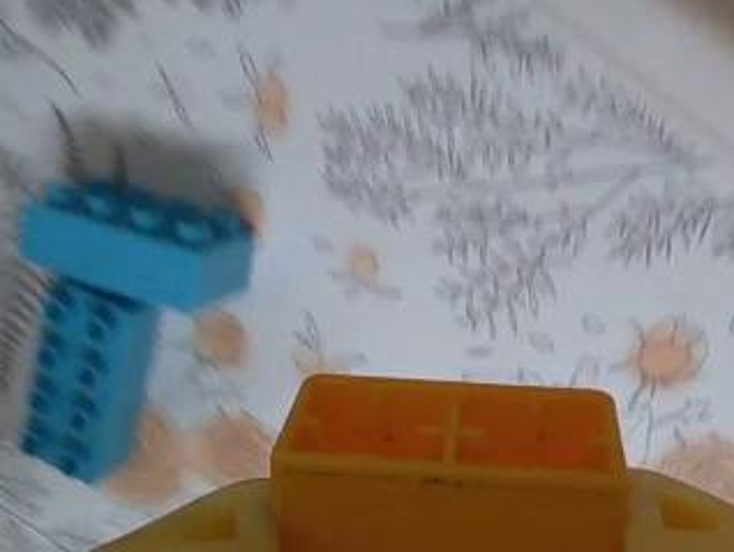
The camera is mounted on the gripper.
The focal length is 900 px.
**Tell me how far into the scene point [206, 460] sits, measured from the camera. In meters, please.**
Approx. 0.312 meters.

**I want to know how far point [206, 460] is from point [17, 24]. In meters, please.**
Approx. 0.159 meters.

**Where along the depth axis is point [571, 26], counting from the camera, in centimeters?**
Approx. 20.0 centimeters.

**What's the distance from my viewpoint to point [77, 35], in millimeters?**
Approx. 294 millimeters.

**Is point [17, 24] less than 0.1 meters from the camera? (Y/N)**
N.

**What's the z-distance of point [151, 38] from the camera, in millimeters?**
Approx. 284 millimeters.

